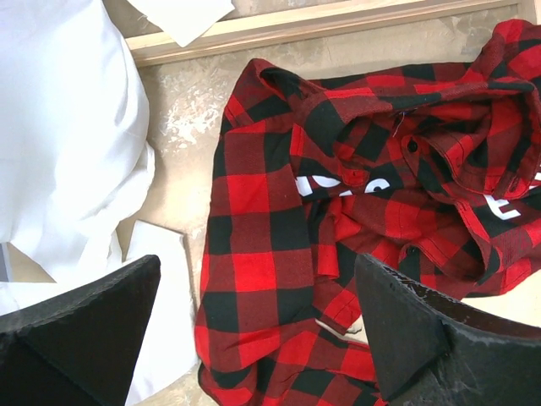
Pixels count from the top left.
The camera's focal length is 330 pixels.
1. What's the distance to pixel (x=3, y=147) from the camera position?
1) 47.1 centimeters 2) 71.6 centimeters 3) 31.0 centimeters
3) 31.0 centimeters
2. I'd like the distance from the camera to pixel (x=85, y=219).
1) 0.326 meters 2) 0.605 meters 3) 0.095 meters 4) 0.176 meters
1) 0.326 meters
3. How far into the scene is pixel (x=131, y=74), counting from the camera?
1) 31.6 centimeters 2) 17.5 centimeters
1) 31.6 centimeters
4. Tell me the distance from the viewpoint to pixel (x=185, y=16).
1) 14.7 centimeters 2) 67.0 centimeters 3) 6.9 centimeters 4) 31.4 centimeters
4) 31.4 centimeters
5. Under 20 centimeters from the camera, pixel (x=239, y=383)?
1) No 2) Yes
1) No
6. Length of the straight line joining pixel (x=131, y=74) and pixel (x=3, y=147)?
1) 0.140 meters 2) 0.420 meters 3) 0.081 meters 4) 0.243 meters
1) 0.140 meters
